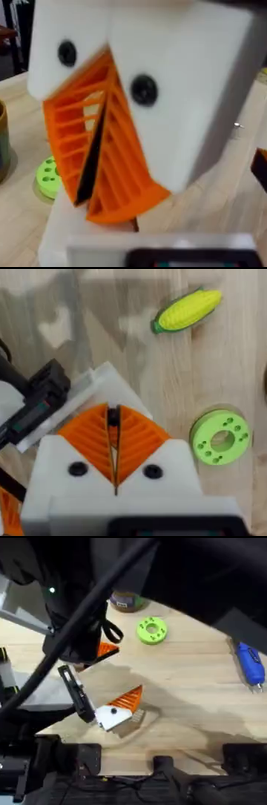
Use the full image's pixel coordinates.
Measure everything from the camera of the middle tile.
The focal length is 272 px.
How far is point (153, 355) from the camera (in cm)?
37.3
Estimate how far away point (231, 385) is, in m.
0.398
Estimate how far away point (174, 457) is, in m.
0.147
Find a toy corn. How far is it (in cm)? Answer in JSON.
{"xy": [186, 310], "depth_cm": 32.5}
